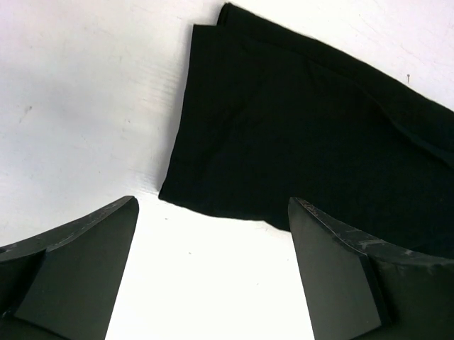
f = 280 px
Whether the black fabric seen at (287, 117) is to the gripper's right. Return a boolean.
True
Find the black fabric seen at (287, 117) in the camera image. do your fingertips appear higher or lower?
Lower.
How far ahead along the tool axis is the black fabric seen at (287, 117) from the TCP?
Roughly 13.6 cm.
